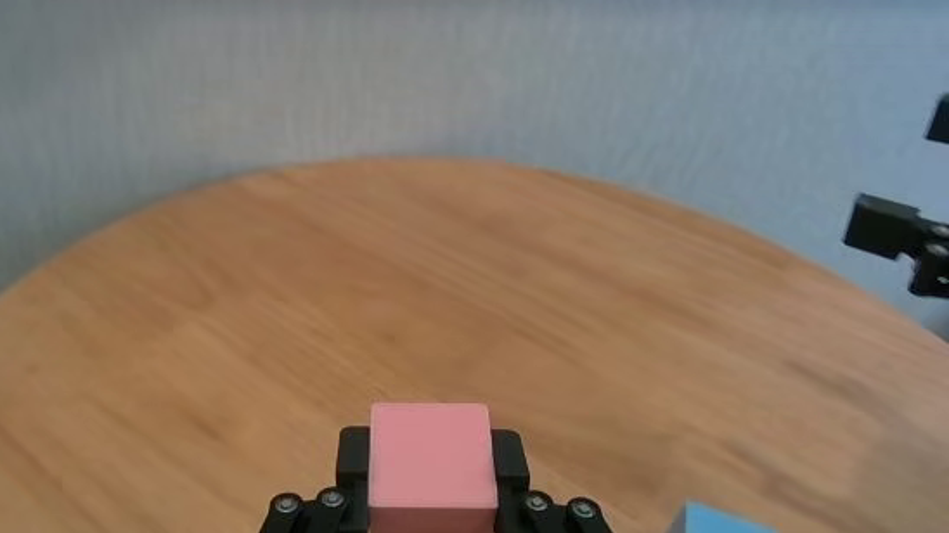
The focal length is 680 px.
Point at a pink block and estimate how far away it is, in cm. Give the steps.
Pixel: (432, 464)
Opposite edges: (369, 484), (494, 484)
Size in pixels = 494 - 369 = 125 px
True size ≈ 2.9 cm
Distance from the camera = focal length · true size / size in pixels = 680 · 2.9 / 125 = 15.8 cm
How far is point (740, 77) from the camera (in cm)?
67.2
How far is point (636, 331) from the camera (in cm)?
40.2
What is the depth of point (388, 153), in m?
0.560
